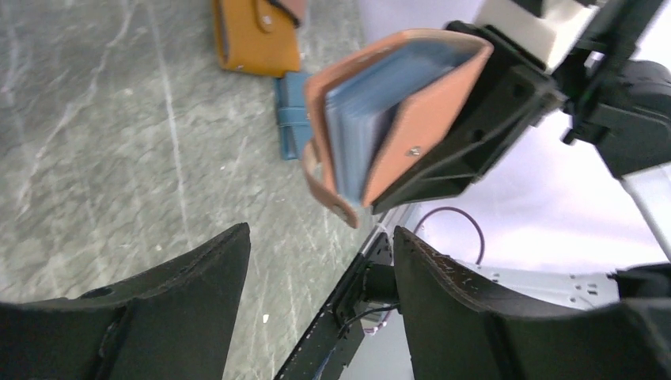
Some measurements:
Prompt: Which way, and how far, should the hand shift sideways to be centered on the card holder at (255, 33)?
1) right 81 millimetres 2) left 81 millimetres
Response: 2

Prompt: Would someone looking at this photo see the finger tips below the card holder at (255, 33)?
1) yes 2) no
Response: 1

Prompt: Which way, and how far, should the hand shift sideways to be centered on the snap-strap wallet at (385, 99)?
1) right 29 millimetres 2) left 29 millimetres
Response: 1

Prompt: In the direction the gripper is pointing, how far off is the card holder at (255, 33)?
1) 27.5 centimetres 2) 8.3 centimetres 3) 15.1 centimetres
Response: 1

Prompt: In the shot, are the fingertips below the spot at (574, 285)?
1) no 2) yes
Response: 1

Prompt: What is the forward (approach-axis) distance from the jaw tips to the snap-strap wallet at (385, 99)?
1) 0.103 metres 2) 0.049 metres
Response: 2

